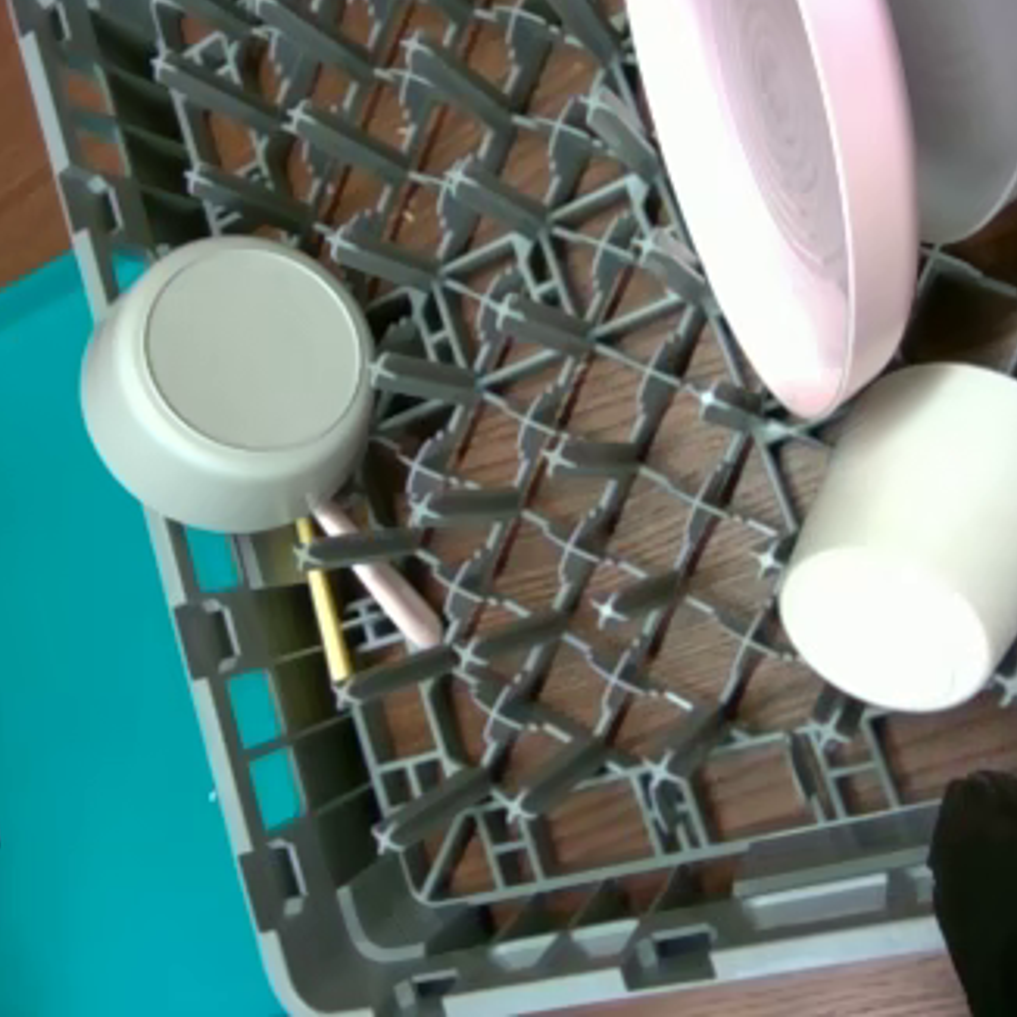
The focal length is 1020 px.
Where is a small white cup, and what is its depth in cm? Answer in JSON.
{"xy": [956, 500], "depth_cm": 26.9}
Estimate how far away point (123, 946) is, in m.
0.52
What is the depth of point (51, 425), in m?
0.56
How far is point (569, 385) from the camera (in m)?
0.42
